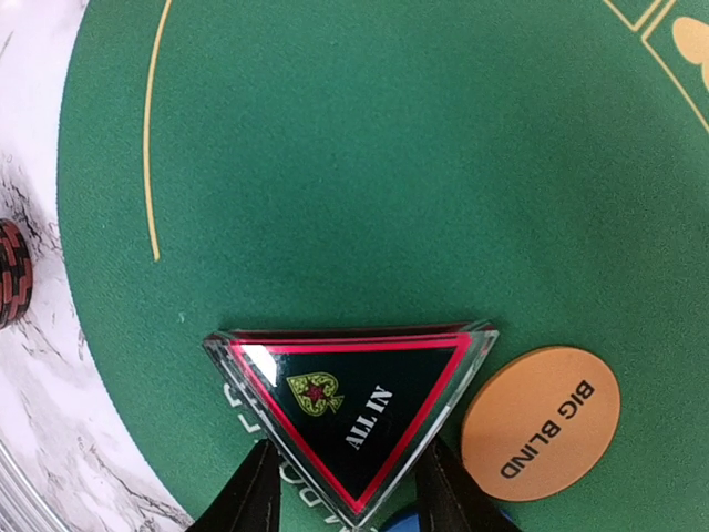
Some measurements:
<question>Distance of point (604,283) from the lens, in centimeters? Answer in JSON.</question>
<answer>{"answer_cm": 8.5}</answer>
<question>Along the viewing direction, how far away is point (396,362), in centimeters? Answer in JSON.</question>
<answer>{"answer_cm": 8.4}</answer>
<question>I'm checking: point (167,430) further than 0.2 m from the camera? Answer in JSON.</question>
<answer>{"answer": false}</answer>
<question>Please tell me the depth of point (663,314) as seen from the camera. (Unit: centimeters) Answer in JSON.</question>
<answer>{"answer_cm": 8.4}</answer>
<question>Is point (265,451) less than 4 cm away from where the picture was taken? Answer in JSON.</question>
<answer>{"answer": false}</answer>
